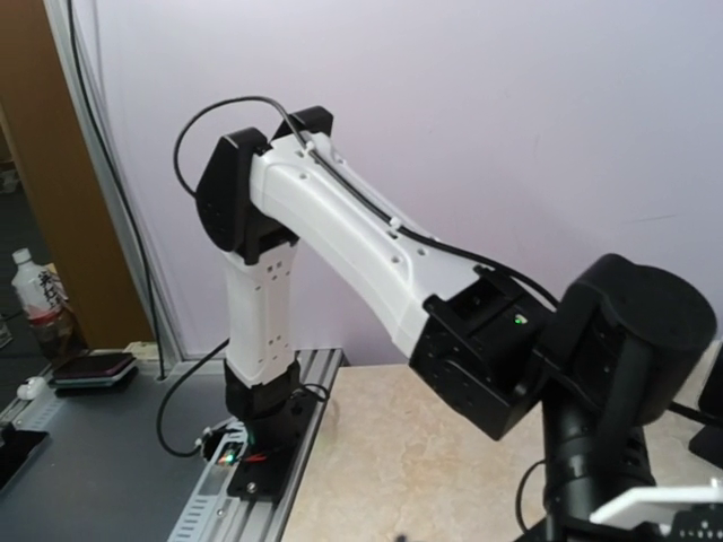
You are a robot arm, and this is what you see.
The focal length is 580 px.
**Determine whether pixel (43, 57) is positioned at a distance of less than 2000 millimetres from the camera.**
Yes

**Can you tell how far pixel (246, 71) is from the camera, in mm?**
~737 millimetres

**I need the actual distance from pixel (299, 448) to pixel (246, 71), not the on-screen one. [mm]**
~498 millimetres

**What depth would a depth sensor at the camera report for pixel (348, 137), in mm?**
~759 millimetres

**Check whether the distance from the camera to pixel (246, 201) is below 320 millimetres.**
No

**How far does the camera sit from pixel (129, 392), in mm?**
~900 millimetres

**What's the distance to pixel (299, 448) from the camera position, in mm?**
~715 millimetres

